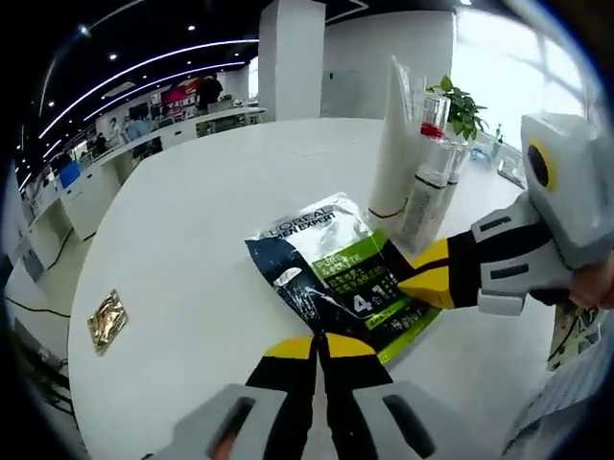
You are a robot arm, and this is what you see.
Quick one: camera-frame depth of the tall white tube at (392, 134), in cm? 14.5 cm
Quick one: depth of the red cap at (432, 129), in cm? 14.9 cm
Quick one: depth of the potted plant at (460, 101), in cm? 57.7 cm
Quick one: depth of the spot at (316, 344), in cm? 9.7 cm
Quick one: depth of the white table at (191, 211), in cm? 24.9 cm
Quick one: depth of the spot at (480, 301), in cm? 8.1 cm
